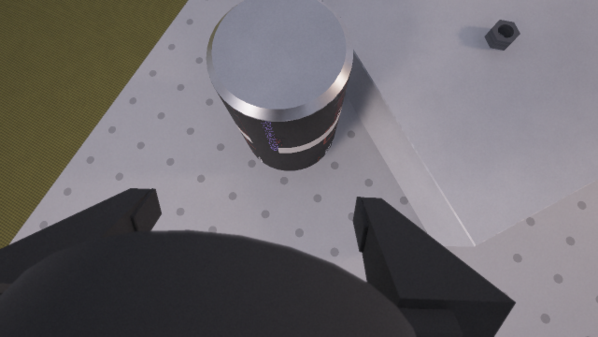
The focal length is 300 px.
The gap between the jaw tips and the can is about 2.7 inches.
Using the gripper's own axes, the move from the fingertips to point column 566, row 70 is 7.5 inches to the right, 0.7 inches up and 4.8 inches forward.
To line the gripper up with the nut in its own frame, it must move 1.6 inches up.
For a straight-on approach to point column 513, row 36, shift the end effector 6.0 inches to the right and 1.5 inches up.
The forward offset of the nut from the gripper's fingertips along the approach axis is 5.5 inches.
